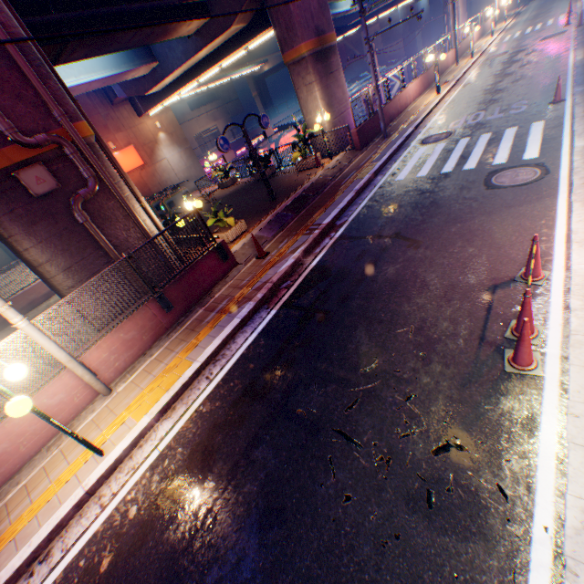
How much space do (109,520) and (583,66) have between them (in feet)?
72.8

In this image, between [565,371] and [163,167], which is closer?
[565,371]

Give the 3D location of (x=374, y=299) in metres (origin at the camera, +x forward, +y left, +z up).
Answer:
(6.17, -1.74, -0.16)

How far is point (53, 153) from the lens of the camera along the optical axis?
22.7 ft

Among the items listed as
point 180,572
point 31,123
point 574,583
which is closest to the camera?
point 574,583

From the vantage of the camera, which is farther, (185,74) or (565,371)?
(185,74)

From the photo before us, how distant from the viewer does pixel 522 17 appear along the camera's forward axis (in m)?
35.5

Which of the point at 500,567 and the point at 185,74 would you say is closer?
the point at 500,567

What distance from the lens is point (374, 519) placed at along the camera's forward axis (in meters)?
3.31

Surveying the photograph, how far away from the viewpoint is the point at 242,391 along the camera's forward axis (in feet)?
18.3

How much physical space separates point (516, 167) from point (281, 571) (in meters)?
10.5

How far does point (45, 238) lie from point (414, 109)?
65.3ft

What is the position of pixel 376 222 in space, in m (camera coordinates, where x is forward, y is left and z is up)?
(8.82, -2.55, 2.11)

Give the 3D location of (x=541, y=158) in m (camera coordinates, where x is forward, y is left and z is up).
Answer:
(8.09, -6.92, 3.71)

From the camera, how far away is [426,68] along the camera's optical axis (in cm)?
2069

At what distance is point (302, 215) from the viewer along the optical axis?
11.0 meters

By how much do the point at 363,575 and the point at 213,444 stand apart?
110 inches

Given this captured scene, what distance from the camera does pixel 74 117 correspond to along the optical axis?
23.5 feet

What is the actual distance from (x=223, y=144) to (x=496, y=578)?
12.3 m

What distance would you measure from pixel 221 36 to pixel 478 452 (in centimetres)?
1928

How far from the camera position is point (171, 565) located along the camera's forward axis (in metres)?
3.72

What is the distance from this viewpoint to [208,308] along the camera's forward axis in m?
8.12

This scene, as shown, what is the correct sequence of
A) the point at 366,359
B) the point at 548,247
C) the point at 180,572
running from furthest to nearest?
the point at 548,247, the point at 366,359, the point at 180,572
